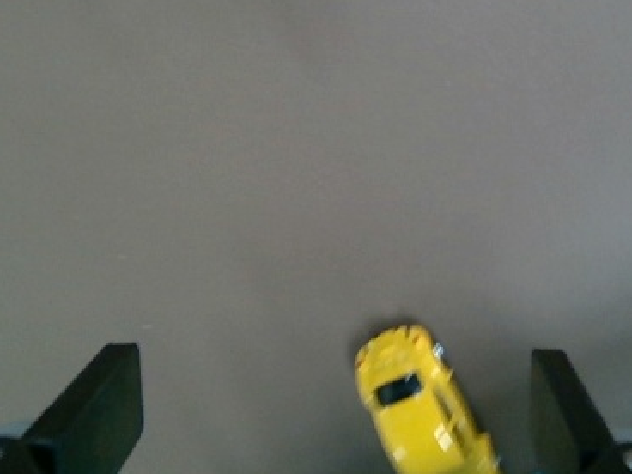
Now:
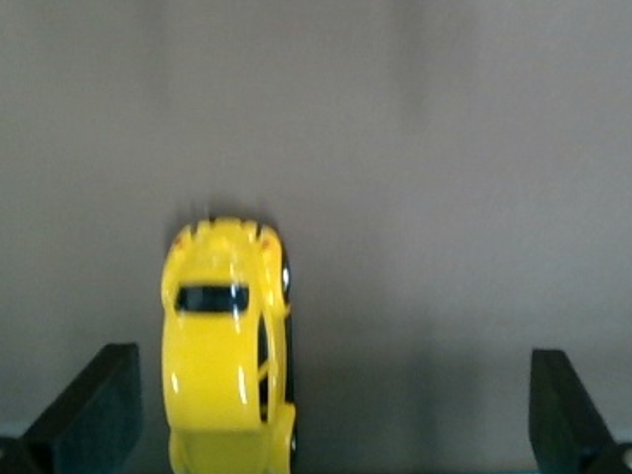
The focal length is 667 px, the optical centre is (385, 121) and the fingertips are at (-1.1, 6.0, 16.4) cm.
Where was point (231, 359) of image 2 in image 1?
[425, 423]
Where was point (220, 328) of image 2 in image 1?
[410, 407]
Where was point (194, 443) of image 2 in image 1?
out of view
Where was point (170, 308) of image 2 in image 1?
[374, 407]
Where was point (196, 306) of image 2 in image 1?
[389, 399]
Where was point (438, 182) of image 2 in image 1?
[509, 242]
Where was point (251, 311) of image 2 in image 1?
[425, 387]
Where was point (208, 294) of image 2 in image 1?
[393, 388]
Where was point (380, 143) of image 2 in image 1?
[459, 235]
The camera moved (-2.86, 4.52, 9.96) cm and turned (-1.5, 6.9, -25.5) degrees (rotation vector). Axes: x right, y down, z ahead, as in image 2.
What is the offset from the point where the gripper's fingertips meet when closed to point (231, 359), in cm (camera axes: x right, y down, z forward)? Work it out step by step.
In image 1: (425, 423)
Lens distortion: small, but the shift is too small to rely on once the turn is undone
Depth by eye ≈ 22.8 cm
Right of the camera = (x - centre x) * depth / focal length = (231 - 385) * 22.8 / 667 = -5.3 cm
Down from the camera = (y - centre y) * depth / focal length = (359 - 121) * 22.8 / 667 = 8.1 cm
Offset = (right, down, depth) - fingertips = (-5.3, 8.1, 22.8) - (-1.1, 6.0, 16.4) = (-4.2, 2.1, 6.4) cm
Would closing now pinch that exact spot? no
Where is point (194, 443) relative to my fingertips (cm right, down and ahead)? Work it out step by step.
In image 1: out of view, so can't triangulate
Depth by eye ≈ 24.3 cm
Right of the camera ≈ -7.0 cm
Down from the camera ≈ 11.9 cm
Offset = (right, down, depth) - fingertips = (-7.0, 11.9, 24.3) - (-1.1, 6.0, 16.4) = (-5.9, 5.9, 7.9) cm
Would closing now pinch that exact spot? no
